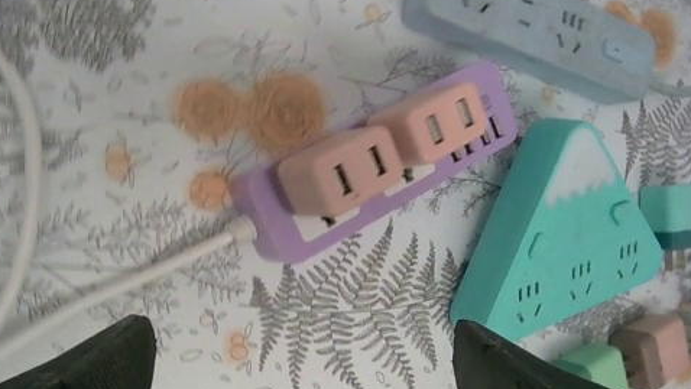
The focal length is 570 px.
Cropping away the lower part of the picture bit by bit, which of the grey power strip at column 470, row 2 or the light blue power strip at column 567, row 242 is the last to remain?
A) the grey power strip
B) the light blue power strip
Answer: A) the grey power strip
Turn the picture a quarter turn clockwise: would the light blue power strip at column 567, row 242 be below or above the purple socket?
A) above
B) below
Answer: B) below
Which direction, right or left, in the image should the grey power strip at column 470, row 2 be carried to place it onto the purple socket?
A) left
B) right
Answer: A) left
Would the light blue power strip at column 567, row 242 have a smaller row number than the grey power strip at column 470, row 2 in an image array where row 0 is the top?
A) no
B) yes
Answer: A) no
